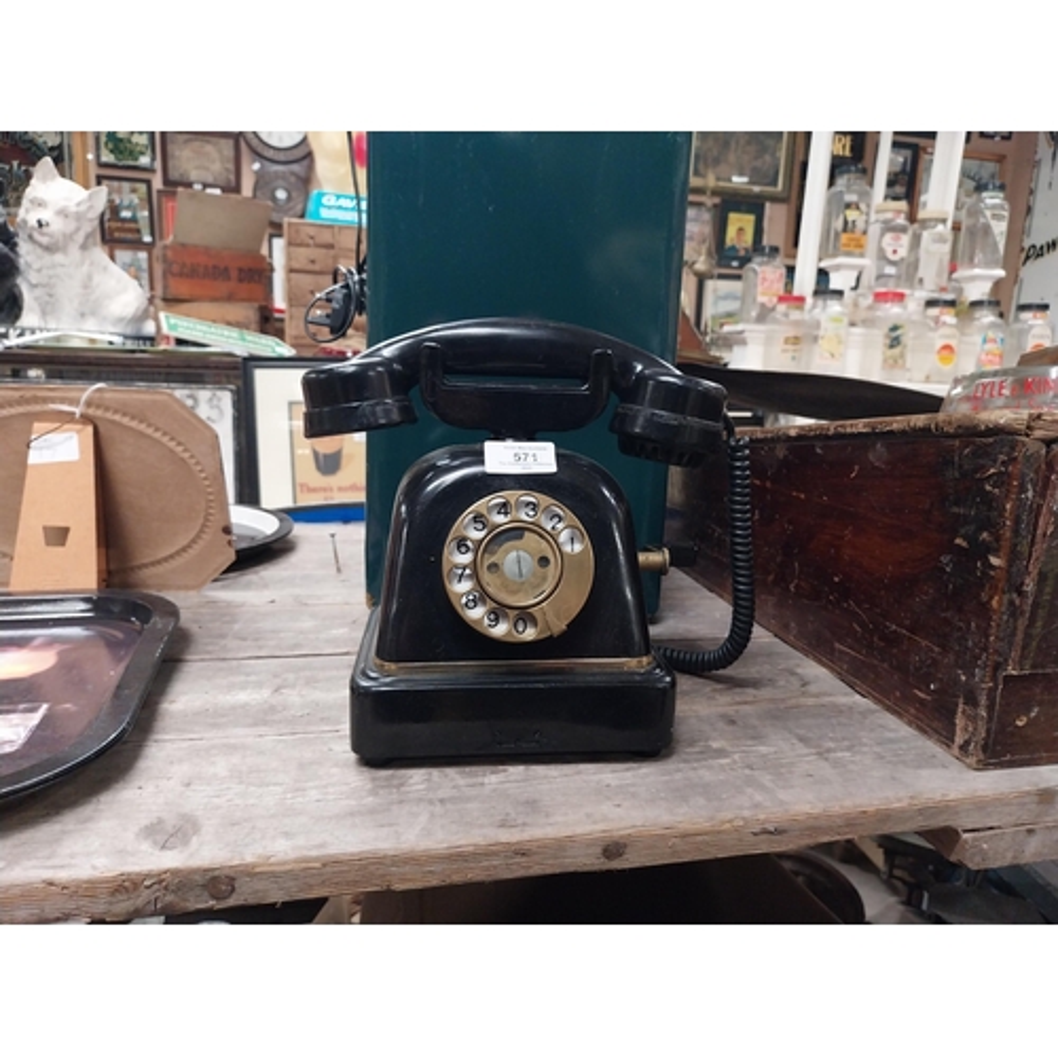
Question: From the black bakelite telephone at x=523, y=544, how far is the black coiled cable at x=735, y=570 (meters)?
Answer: 0.134 meters

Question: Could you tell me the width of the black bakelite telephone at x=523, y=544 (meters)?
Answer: 0.214 meters

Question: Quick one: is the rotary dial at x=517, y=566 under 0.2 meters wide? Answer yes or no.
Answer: yes

